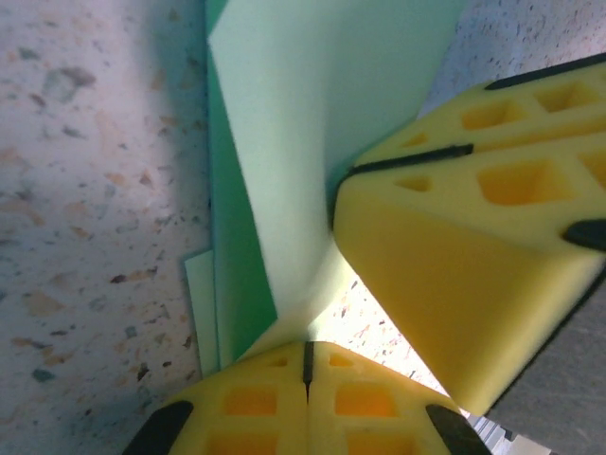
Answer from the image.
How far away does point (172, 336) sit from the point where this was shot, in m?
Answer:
Approximately 0.068 m.
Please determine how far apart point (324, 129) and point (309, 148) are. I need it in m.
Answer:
Roughly 0.004 m in a straight line.
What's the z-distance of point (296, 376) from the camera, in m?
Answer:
The depth is 0.071 m.
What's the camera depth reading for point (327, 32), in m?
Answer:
Somewhere near 0.059 m.
